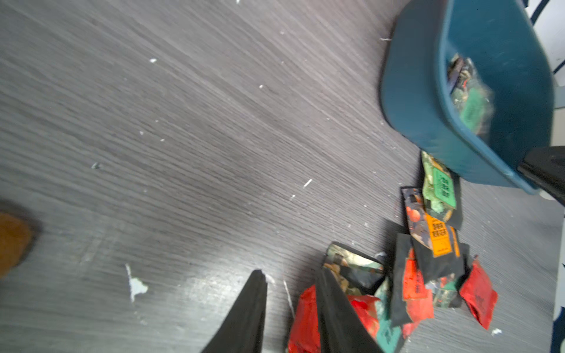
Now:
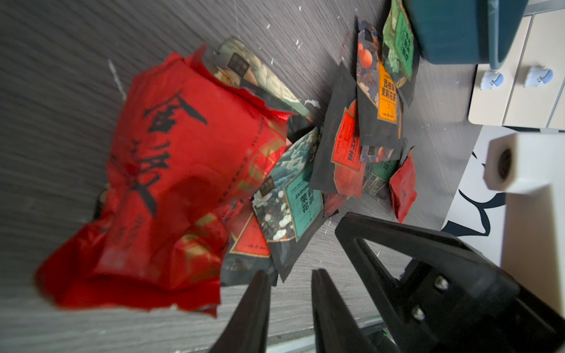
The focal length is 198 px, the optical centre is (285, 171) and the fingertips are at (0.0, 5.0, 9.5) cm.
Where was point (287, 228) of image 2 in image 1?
out of view
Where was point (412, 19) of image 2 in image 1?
[445, 165]
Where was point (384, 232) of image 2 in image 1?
out of view
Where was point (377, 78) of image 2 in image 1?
[427, 227]
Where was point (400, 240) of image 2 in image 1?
out of view
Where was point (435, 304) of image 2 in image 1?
out of view
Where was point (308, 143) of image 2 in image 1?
[384, 291]
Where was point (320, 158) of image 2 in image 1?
[394, 299]
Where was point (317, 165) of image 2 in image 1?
[393, 305]
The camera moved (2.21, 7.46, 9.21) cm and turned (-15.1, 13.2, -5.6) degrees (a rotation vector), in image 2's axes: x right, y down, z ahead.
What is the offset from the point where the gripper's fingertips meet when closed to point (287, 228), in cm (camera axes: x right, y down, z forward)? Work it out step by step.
Same point in image 1: out of view, so can't triangulate
Estimated depth: about 13.0 cm
Right of the camera: about 0.2 cm
Down from the camera: about 3.5 cm
From the fingertips = (right, down, depth) - fingertips = (0.2, 3.5, 13.0) - (0.0, 5.0, 9.5) = (0.2, -1.5, 3.5) cm
If I closed now, would that point be between the fingertips? no
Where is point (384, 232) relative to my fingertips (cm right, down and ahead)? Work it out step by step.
Same point in image 1: out of view, so can't triangulate
Estimated depth: about 12.2 cm
Right of the camera: about 6.1 cm
Down from the camera: about 3.5 cm
From the fingertips = (right, down, depth) - fingertips = (6.1, 3.5, 12.2) - (0.0, 5.0, 9.5) = (6.1, -1.5, 2.7) cm
If I closed now, would that point be between the fingertips? no
